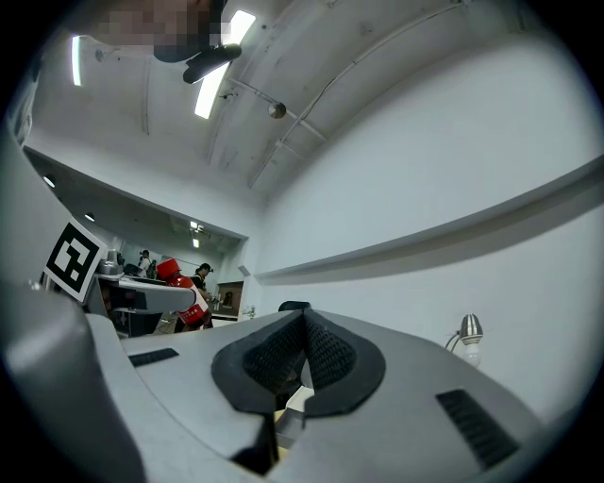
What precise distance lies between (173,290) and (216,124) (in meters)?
2.533

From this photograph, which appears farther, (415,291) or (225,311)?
(225,311)

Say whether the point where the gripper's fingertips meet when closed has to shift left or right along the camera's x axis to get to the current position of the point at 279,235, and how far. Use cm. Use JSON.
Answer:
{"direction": "left", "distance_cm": 29.6}

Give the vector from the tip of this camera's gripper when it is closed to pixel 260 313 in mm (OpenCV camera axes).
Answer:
(-625, 1041, 1860)

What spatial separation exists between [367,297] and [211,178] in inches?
117.72

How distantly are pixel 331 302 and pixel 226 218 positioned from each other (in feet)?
7.115

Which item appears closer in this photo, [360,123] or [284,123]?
[360,123]

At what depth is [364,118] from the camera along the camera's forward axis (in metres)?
1.170

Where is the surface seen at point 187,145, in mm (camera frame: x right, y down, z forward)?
(-2262, -1871, 2017)

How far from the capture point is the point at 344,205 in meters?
1.060

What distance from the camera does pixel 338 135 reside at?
1484 mm

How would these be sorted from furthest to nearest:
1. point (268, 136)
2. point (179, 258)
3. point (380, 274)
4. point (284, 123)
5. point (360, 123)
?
point (179, 258), point (268, 136), point (284, 123), point (360, 123), point (380, 274)

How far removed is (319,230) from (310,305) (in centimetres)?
67.5

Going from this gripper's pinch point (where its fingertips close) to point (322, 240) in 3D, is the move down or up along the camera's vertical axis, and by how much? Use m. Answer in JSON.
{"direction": "up", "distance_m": 0.062}

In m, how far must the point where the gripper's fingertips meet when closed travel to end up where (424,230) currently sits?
0.756

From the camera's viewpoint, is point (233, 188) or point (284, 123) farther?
point (233, 188)

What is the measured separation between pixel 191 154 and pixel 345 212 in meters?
3.084

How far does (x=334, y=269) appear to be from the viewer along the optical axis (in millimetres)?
1159

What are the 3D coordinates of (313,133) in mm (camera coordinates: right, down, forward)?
(140, -1385, 1573)

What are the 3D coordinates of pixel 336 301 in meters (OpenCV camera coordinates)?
(0.259, 0.466, 1.036)

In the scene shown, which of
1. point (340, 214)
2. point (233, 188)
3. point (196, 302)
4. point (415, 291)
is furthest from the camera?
point (233, 188)

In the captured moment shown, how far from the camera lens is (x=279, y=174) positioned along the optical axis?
2393mm

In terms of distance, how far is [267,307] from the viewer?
6.124 ft

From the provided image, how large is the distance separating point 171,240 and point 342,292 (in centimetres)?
666.8

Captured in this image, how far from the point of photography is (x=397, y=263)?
0.765 meters

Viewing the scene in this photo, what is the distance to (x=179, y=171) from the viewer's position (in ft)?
6.290

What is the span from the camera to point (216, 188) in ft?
7.541
